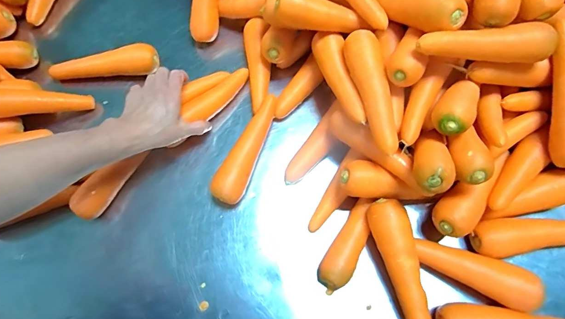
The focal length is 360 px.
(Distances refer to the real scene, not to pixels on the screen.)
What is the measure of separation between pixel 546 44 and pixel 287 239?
40.6 cm

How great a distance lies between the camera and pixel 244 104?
1.921 ft

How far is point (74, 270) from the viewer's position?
0.50m

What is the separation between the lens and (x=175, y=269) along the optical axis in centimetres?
49.0

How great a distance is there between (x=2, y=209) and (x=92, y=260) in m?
0.17

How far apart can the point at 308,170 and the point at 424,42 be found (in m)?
0.23

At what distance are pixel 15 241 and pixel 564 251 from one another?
2.550 feet

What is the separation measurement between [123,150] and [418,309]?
0.41 metres

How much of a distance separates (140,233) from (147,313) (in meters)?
0.11

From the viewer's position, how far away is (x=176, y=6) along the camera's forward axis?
2.165ft

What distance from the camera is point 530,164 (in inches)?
18.80

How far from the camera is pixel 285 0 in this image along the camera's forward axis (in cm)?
46.2

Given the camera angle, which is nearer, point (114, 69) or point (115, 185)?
point (115, 185)

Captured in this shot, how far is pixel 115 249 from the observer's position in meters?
0.51

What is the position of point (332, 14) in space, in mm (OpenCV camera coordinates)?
(69, -199, 487)

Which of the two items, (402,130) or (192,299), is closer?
(402,130)

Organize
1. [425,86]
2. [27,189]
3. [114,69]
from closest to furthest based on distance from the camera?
[27,189] → [425,86] → [114,69]

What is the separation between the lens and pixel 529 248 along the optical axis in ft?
1.54

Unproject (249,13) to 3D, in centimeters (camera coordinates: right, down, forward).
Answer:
(-5.5, -24.7, 59.8)

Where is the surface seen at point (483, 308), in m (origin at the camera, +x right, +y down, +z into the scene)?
(0.252, 0.187, 0.448)

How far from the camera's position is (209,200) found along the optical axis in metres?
0.53

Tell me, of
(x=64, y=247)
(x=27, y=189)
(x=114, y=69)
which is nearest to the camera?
(x=27, y=189)

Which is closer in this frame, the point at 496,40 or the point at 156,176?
the point at 496,40
